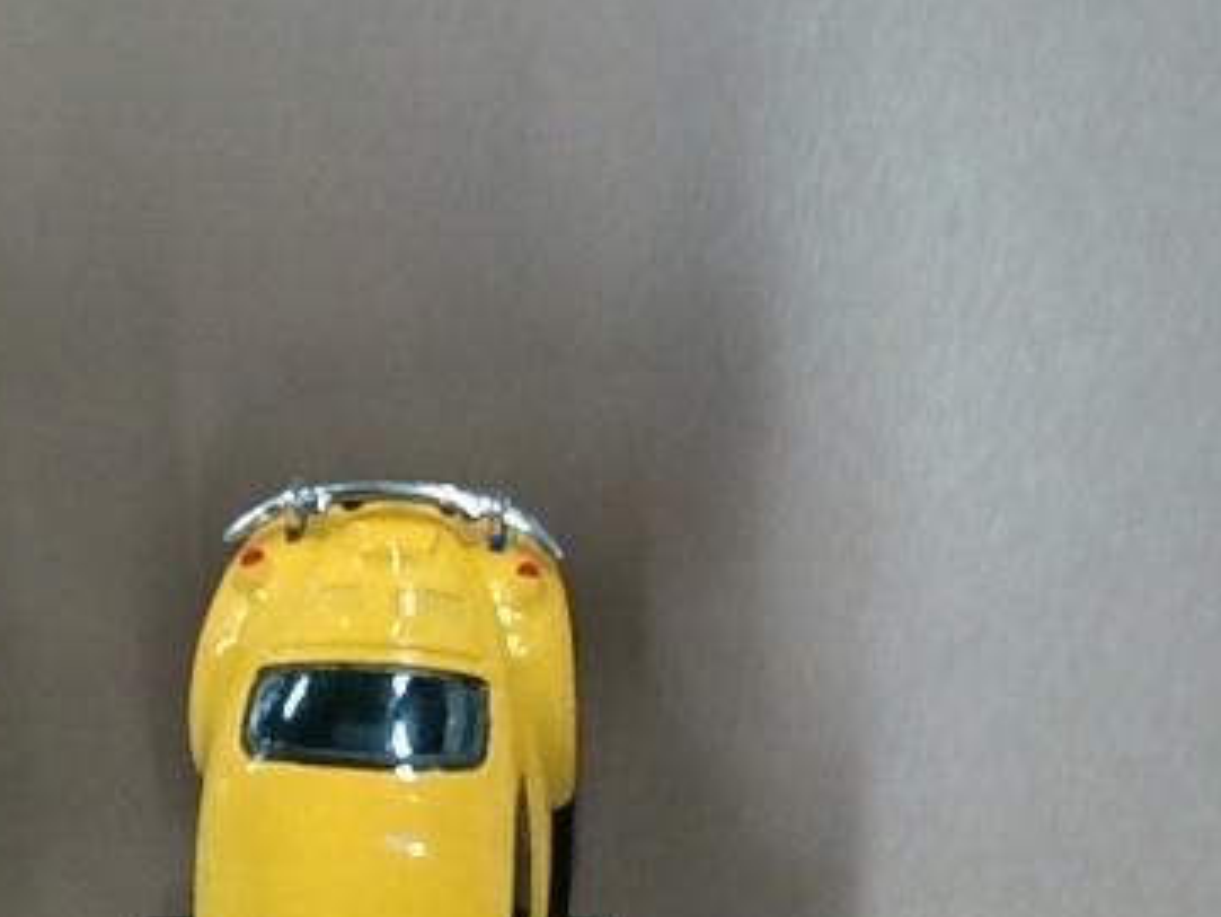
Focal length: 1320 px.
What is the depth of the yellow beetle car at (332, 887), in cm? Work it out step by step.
True size: about 3.9 cm
Endpoints: (197, 884), (555, 892)
Size in pixels = sqrt((555 - 197)^2 + (892 - 884)^2) = 358 px
Distance = focal length * true size / size in pixels = 1320 * 3.9 / 358 = 14.4 cm
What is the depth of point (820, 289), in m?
0.15
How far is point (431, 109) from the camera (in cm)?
15.8
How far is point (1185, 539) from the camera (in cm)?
15.1
